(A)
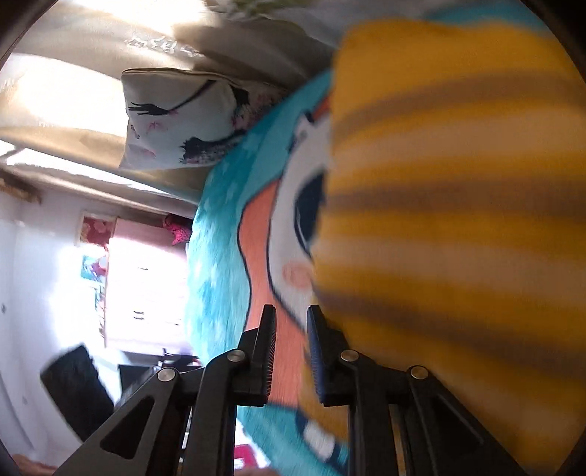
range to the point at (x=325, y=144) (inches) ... 8.2
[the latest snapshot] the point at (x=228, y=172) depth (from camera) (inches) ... 18.8
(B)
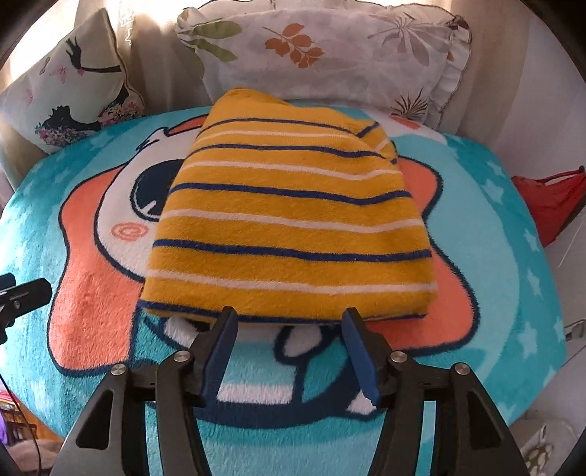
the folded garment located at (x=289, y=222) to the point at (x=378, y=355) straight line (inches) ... 3.7
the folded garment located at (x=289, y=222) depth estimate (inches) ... 5.6
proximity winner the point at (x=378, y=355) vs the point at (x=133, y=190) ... point at (x=378, y=355)
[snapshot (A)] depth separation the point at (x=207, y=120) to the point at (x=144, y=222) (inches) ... 45.6
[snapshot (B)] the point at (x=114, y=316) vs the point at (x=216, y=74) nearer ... point at (x=114, y=316)
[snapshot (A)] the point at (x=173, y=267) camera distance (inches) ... 63.2
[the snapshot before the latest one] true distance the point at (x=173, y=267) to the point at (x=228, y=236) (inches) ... 59.1
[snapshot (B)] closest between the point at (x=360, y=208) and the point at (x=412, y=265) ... point at (x=412, y=265)
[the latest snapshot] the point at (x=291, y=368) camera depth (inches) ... 5.3
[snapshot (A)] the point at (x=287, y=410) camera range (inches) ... 6.3
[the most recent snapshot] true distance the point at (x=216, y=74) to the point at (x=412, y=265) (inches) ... 15.2
